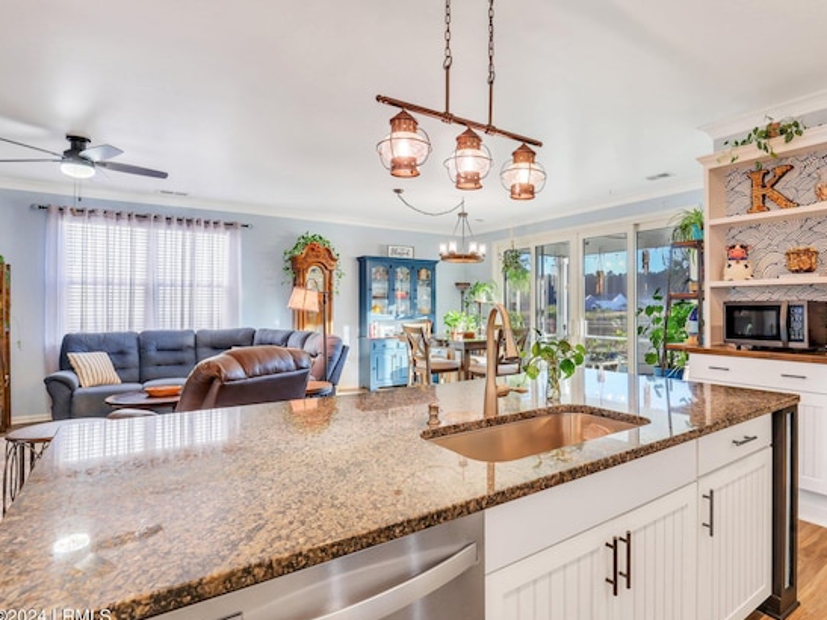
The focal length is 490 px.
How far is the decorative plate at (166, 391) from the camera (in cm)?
408.2
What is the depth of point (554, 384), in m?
1.98
